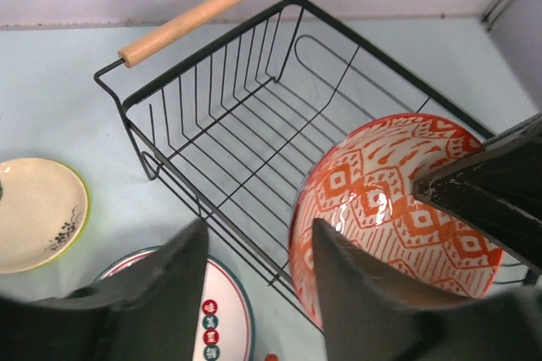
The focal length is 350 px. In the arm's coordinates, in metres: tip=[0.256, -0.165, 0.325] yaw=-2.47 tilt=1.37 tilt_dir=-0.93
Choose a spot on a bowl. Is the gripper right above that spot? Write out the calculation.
Bowl: pixel (356, 191)
Going straight down, the gripper lands at: (219, 316)
Offset right in the image: about 0.066 m
Offset up in the image: about 0.040 m
Image right, in the arm's axes = (cos(yaw), sin(yaw)) = (cos(-2.47), sin(-2.47)) = (-0.783, -0.622)
Image up, in the arm's axes = (-sin(yaw), cos(yaw)) = (0.622, -0.783)
Move = offset right * image right + offset up * image up = 0.066 * (-0.783, -0.622) + 0.040 * (0.622, -0.783) = (-0.027, -0.072) m
Goal = tip + move = (0.256, -0.165) + (-0.027, -0.072) = (0.229, -0.237) m
Length of the move = sqrt((-0.027)^2 + (-0.072)^2) = 0.077 m
Lined up (within 0.02 m)? 0.077 >= 0.02, so no
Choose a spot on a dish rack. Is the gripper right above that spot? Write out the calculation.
Dish rack: pixel (234, 122)
Going straight down, the gripper lands at: (219, 316)
Offset right in the image: about 0.010 m
Offset up in the image: about 0.281 m
Image right, in the arm's axes = (cos(yaw), sin(yaw)) = (cos(-2.47), sin(-2.47)) = (-0.783, -0.622)
Image up, in the arm's axes = (-sin(yaw), cos(yaw)) = (0.622, -0.783)
Move = offset right * image right + offset up * image up = 0.010 * (-0.783, -0.622) + 0.281 * (0.622, -0.783) = (0.167, -0.226) m
Goal = tip + move = (0.256, -0.165) + (0.167, -0.226) = (0.423, -0.391) m
Length of the move = sqrt(0.167^2 + (-0.226)^2) = 0.281 m
Lined up (within 0.02 m)? 0.281 >= 0.02, so no
